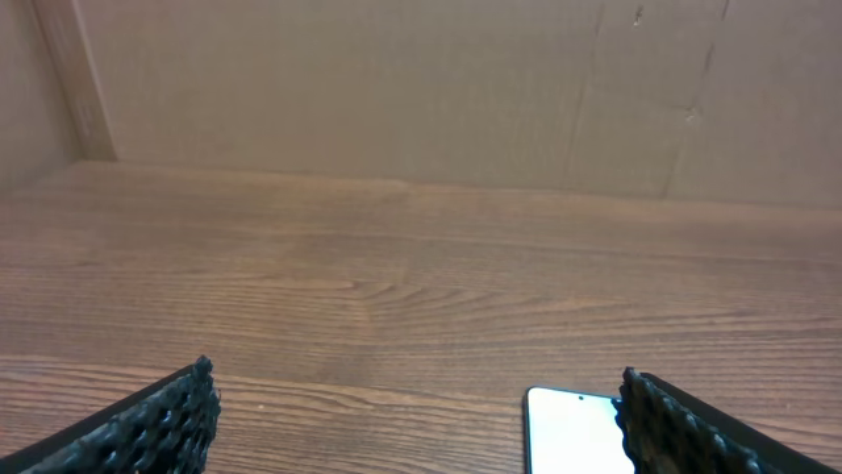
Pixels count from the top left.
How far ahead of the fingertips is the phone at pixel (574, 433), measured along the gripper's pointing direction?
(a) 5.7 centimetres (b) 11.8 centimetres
b
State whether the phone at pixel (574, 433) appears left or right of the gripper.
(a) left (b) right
b
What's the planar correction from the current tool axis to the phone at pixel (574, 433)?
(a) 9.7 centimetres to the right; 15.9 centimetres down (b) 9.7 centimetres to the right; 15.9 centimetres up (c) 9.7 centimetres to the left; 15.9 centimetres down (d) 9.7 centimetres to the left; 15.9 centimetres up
a
